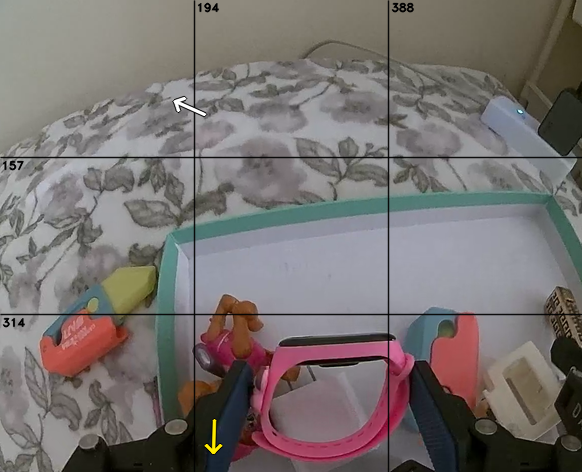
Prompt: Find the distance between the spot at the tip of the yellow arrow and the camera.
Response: Approx. 6.5cm.

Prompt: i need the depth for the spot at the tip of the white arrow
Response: Approx. 33.0cm.

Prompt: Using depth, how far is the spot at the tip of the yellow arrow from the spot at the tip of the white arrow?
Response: Approx. 36.3cm.

